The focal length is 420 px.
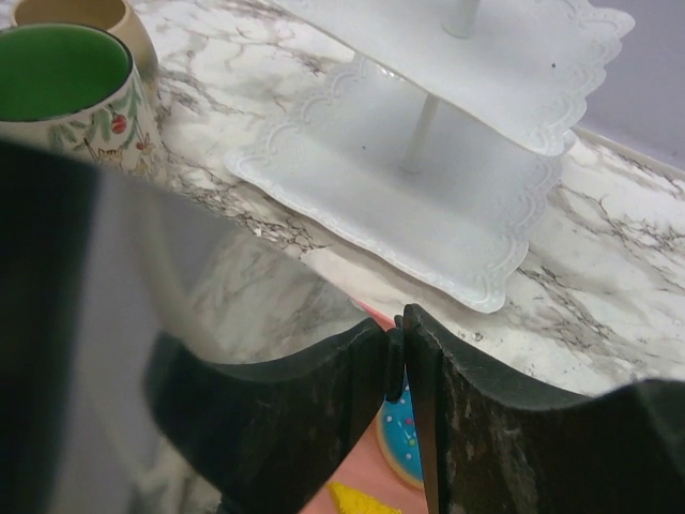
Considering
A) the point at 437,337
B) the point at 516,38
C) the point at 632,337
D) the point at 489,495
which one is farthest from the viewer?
the point at 632,337

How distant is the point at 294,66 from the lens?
462mm

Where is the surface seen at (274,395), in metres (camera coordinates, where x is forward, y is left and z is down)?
(0.070, 0.012, 0.023)

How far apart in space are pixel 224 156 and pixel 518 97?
245mm

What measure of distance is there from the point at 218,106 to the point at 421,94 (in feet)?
0.688

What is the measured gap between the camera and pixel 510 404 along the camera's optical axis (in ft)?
0.210

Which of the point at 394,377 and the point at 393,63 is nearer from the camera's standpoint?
the point at 394,377

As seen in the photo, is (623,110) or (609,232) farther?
(623,110)

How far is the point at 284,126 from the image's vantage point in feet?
1.278

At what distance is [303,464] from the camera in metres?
0.083

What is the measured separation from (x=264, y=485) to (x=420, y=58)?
250 mm

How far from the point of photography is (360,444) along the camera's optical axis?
250mm

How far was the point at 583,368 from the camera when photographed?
0.299 meters

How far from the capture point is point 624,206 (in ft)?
1.301

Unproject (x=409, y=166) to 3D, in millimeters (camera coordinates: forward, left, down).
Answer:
(380, -58, -85)

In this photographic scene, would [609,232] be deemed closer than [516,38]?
No

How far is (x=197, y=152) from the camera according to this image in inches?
14.76

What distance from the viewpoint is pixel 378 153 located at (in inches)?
15.42

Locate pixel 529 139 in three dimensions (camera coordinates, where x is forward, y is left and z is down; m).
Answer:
(0.219, -0.096, -0.063)

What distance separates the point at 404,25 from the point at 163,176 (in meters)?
0.208

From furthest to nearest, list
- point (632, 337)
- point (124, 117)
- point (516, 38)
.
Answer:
1. point (632, 337)
2. point (516, 38)
3. point (124, 117)

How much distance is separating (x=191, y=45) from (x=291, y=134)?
190mm

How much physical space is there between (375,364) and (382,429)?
0.137 meters
